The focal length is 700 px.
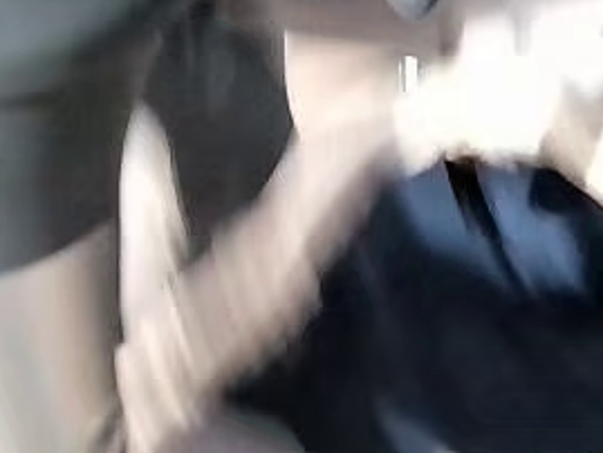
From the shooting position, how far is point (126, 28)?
7.2 cm

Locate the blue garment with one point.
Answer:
(539,353)

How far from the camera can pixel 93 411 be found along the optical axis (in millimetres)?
135

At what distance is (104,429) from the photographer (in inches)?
5.59

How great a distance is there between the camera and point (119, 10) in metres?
0.070

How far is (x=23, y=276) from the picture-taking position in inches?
3.88

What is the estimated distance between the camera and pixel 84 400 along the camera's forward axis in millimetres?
132

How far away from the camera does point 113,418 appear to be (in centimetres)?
14.3

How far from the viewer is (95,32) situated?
7.1cm
